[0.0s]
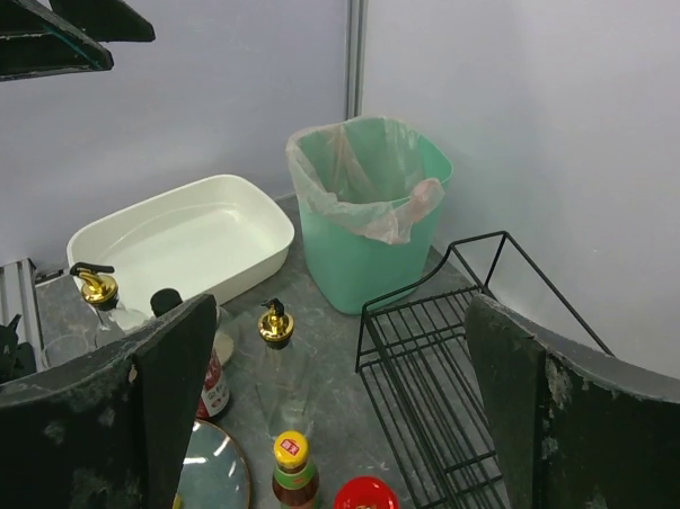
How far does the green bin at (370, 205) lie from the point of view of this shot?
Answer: 574 mm
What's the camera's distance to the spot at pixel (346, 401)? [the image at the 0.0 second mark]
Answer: 662 mm
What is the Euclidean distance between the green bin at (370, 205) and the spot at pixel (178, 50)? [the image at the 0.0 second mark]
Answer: 468 mm
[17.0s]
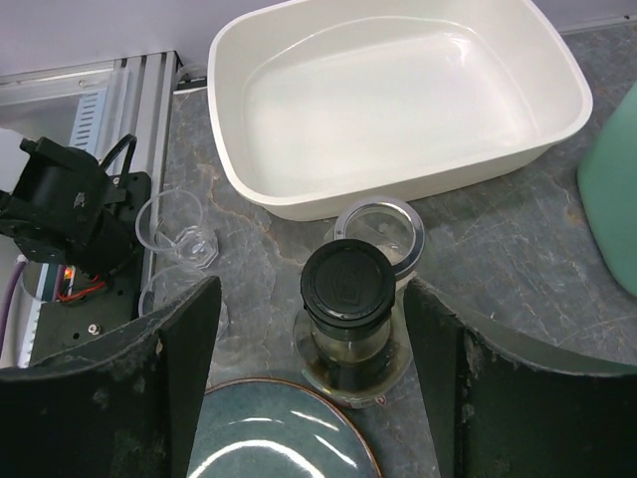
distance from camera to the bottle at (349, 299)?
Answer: 123 mm
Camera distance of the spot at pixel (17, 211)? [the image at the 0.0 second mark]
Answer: 788 mm
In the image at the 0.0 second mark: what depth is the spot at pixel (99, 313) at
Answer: 479 mm
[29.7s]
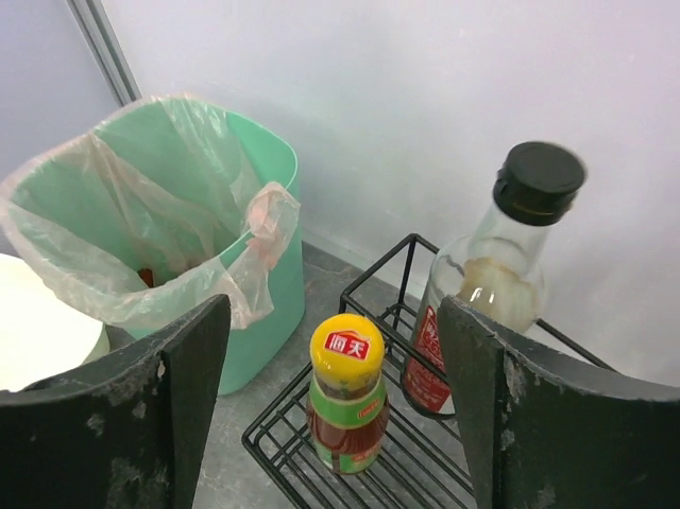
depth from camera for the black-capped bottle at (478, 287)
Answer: 213 mm
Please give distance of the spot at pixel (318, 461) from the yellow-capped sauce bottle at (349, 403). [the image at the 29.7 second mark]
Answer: 303 mm
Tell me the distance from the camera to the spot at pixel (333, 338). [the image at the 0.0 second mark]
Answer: 741 mm
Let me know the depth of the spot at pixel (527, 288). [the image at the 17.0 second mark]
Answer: 367 mm
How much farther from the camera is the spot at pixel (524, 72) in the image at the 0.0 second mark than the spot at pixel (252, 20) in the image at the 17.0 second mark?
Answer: 156 mm
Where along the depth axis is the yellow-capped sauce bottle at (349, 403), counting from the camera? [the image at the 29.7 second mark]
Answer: 202 mm
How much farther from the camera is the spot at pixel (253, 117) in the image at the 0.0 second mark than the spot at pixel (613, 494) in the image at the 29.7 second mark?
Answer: 854 mm
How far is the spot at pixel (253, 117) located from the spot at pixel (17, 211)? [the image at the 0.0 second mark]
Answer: 466 mm
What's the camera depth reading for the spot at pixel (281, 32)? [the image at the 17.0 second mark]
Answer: 479 mm
